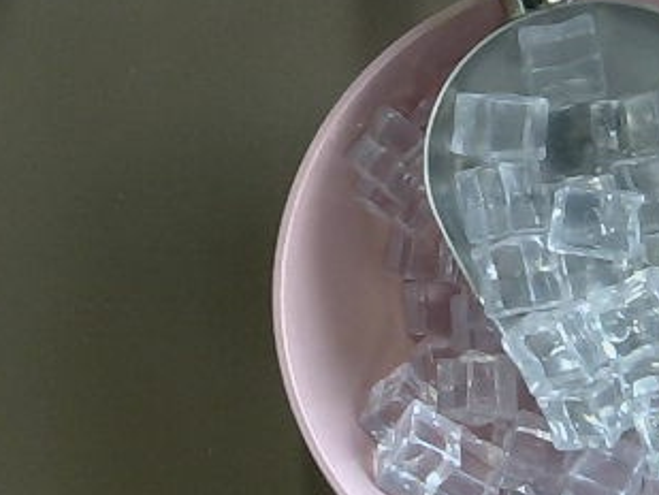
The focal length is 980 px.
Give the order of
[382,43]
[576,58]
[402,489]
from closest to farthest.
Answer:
[576,58], [402,489], [382,43]

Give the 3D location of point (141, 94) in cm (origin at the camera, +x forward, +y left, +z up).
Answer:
(40.5, 7.6, 6.2)

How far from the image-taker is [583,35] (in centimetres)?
29.5

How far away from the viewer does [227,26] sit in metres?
0.403

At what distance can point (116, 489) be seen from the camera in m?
0.399

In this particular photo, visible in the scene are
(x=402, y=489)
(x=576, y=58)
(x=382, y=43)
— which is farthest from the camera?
(x=382, y=43)

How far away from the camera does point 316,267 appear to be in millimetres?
327

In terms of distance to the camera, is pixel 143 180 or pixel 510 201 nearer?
pixel 510 201

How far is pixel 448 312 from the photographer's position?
359 millimetres

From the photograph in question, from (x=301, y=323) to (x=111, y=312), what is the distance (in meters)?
0.118

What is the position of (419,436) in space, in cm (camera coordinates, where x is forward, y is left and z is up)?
(32.7, -3.0, -6.3)

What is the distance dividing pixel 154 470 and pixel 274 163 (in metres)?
0.132

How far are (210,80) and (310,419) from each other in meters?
0.164

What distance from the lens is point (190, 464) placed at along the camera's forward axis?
398mm

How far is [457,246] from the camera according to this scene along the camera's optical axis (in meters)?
0.309

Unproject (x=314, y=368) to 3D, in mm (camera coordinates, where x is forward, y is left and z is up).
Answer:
(318, 5, -39)

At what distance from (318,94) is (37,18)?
11.9cm

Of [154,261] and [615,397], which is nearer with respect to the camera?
[615,397]

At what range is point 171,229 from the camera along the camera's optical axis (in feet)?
1.318

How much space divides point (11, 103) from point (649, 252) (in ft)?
0.850

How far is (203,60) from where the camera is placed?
1.324 feet

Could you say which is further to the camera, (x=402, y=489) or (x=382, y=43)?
(x=382, y=43)

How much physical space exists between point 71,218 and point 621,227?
220 millimetres
